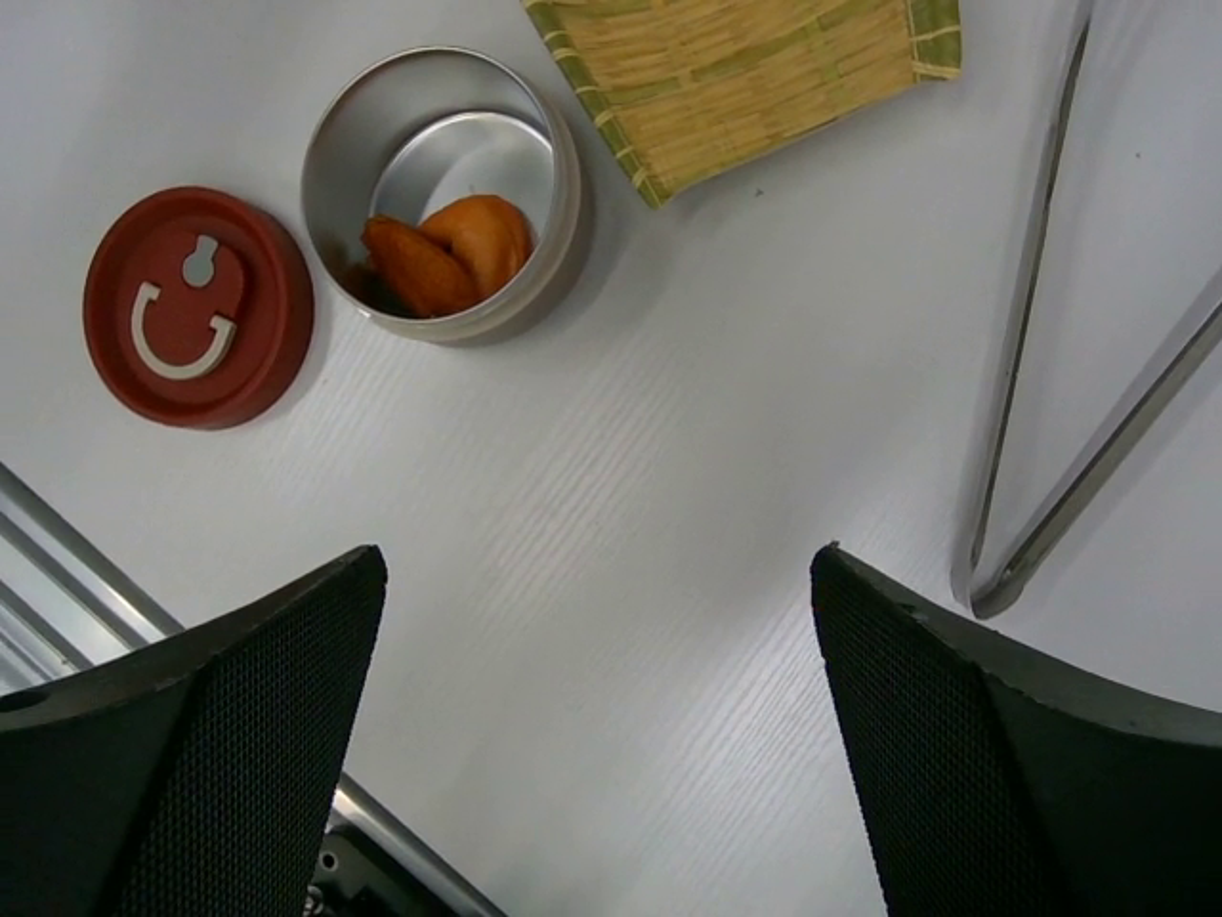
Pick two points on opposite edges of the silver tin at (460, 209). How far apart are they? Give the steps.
Real size ≈ 11.7 cm
Opposite edges: (333, 104), (555, 288)
Size in the image = √((555 - 333)² + (288 - 104)²) = 288 px
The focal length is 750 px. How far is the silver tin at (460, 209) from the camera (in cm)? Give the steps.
Distance = focal length × real size / size in the image = 750 × 11.7 / 288 = 30.5 cm
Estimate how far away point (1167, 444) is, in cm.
28.7
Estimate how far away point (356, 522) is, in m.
0.354
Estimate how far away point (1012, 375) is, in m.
0.297
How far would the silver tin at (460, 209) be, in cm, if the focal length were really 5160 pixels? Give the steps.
Distance = focal length × real size / size in the image = 5160 × 11.7 / 288 = 209.6 cm
